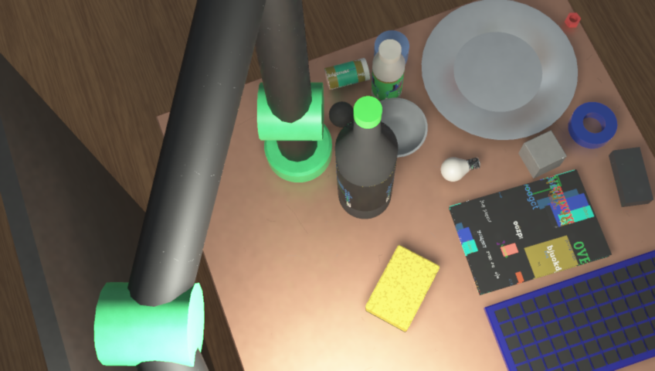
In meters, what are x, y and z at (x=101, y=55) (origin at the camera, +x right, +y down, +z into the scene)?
(-0.547, -0.315, 1.935)

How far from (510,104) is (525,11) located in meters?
0.150

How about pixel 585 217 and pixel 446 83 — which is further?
pixel 446 83

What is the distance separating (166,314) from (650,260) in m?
0.697

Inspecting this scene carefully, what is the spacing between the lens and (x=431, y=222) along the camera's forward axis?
111.9 cm

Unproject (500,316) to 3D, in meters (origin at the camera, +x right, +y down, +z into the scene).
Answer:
(0.230, 0.174, 1.059)

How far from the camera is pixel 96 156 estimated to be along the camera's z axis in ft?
6.084

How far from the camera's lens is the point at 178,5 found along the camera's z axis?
197.0 centimetres

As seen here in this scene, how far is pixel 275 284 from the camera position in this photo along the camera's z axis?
1100 mm

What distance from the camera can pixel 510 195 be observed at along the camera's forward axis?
1115 mm

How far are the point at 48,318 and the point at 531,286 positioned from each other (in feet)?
2.080

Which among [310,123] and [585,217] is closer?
[310,123]

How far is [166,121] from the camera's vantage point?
1180mm

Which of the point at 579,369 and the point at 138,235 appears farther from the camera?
the point at 138,235

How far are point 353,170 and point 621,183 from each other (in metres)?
0.411

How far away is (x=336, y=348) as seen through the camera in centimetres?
107.0

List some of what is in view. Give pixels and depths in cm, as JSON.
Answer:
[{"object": "bottle", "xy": [365, 161], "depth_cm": 92.7}]

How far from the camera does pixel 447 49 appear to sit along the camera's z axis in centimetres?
119.0
